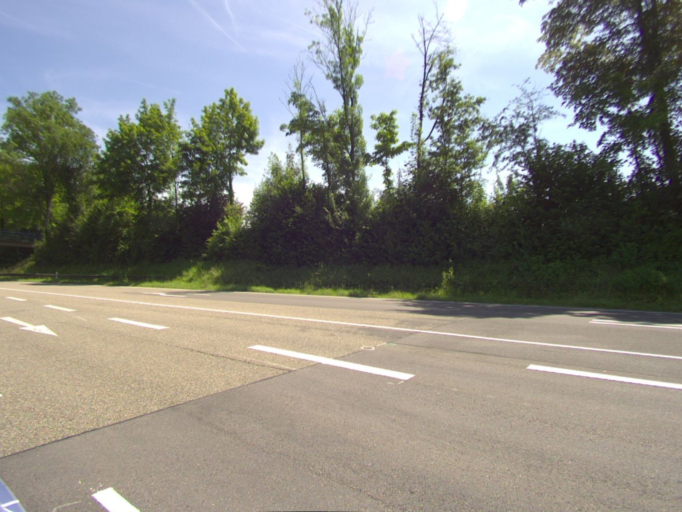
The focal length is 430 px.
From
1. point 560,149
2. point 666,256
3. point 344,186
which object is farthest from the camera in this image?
point 344,186

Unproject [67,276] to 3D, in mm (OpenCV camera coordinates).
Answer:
(-26471, 1969, 39519)

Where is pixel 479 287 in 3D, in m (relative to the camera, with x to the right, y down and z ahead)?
(5.75, 1.27, 18.22)

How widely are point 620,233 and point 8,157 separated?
5239 cm

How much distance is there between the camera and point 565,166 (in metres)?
18.8

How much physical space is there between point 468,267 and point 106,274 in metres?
33.0

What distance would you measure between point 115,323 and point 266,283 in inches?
596

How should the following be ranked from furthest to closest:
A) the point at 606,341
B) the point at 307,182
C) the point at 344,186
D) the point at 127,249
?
the point at 127,249, the point at 307,182, the point at 344,186, the point at 606,341

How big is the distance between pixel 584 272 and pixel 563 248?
1406 millimetres

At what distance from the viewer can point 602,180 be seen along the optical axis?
1805 centimetres

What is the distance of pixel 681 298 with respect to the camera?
14.3 meters

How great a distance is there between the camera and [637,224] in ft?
54.7

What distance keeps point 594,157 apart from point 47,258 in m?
55.7

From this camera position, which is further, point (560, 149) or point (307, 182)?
point (307, 182)

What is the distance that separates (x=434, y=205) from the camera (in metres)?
21.0

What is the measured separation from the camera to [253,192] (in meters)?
30.8

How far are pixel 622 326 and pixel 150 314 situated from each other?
11.4 m

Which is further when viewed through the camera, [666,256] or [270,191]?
[270,191]

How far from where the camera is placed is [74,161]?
4713cm

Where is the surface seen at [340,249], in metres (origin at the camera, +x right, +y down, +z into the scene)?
(-0.04, -0.35, 23.95)

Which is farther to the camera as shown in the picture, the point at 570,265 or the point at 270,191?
the point at 270,191

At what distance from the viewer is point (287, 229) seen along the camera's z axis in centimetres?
2592

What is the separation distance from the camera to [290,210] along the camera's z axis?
89.2 ft
